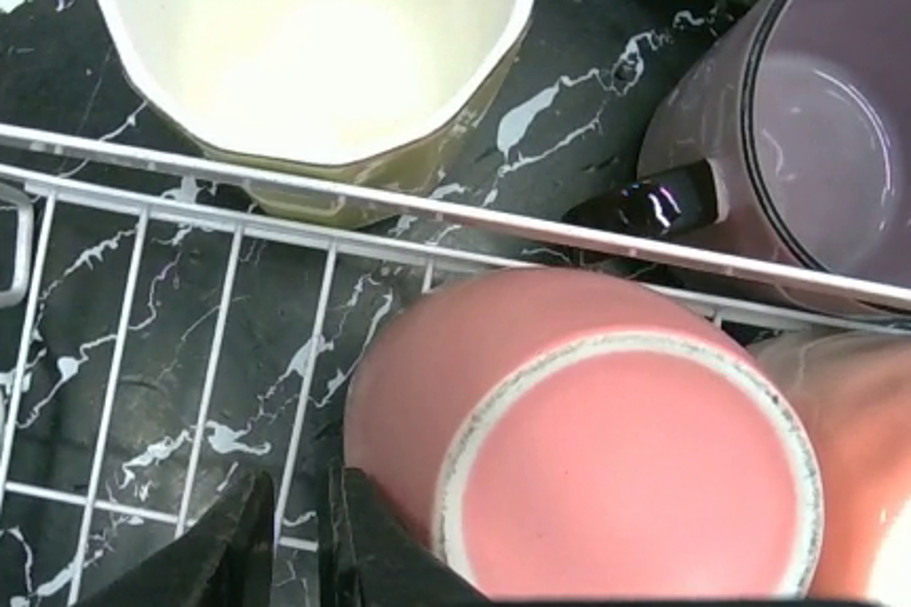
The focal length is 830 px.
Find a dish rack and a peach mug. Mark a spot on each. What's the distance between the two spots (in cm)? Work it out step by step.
Dish rack: pixel (39, 186), depth ≈ 22.2 cm
Peach mug: pixel (559, 428), depth ≈ 12.0 cm
Difference across the image ≈ 12.8 cm
Depth difference = 22.2 - 12.0 = 10.2 cm
Distance = √(difference across the image² + depth difference²) = √(12.8² + 10.2²) = 16.4 cm
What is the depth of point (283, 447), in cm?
27.0
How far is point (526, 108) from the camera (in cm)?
26.1
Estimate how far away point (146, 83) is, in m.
0.149
